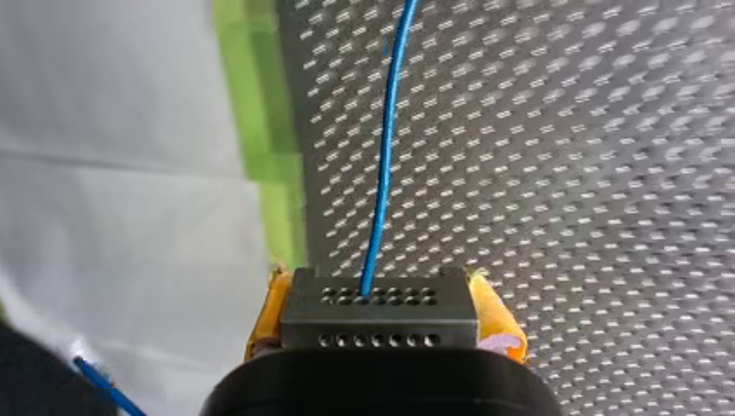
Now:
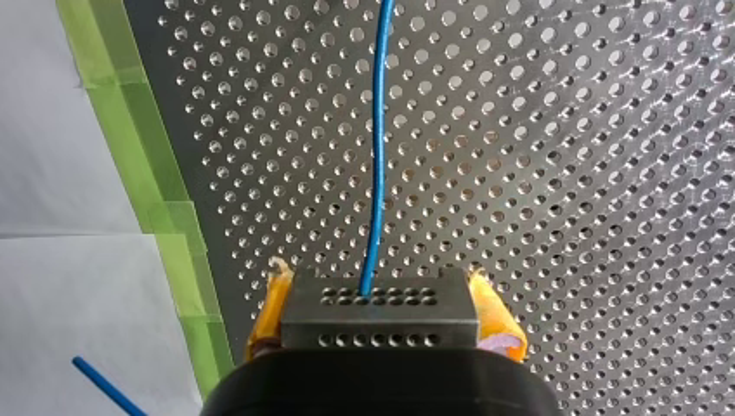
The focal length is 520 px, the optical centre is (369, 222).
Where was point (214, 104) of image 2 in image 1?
[331, 63]
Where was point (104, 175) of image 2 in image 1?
[218, 121]
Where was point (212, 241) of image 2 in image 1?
[310, 196]
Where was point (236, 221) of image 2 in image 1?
[334, 180]
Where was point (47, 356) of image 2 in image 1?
[141, 281]
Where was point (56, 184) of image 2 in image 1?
[172, 124]
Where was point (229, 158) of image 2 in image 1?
[337, 119]
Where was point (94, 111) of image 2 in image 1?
[217, 58]
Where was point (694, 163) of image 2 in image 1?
out of view
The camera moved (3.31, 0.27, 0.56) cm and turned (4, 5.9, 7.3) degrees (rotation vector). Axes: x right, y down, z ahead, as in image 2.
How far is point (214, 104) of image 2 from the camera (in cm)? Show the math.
Match in image 1: (331, 63)
Lens distortion: small
Without the rotation = (331, 63) rotated by (-4, -5.9, -7.3) degrees = (260, 109)
Parallax in x = 260 - 214 = 46 px
Pixels from centre = 260 - 369 = -109 px
Depth = (focal length · move right - pixels from centre · move ahead) / parallax = (520 · 3.31 - (-109) · 0.56) / 46 = (1721.2 - (-61.04)) / 46 = 1782.24 / 46 = 38.7 cm
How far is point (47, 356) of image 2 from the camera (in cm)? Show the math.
Match in image 1: (141, 281)
Lens distortion: small
Without the rotation = (141, 281) rotated by (-4, -5.9, -7.3) degrees = (83, 356)
Parallax in x = 83 - 47 = 36 px
Pixels from centre = 83 - 369 = -286 px
Depth = (focal length · move right - pixels from centre · move ahead) / parallax = (520 · 3.31 - (-286) · 0.56) / 36 = (1721.2 - (-160.16)) / 36 = 1881.36 / 36 = 52.3 cm
